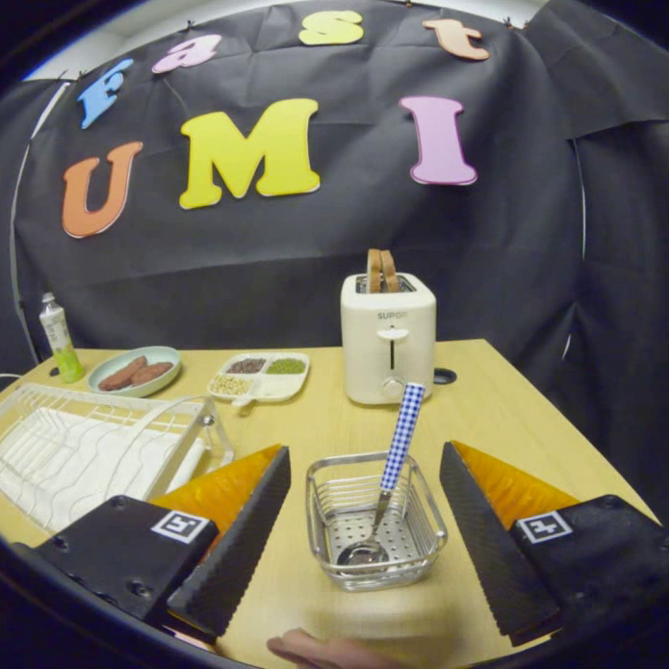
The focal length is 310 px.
Q: Wider than 0.3 m? I mean the cream toaster. (yes/no)
A: No.
Q: nearer the camera? the cream toaster or the basket @ column 405, row 535
A: The basket.
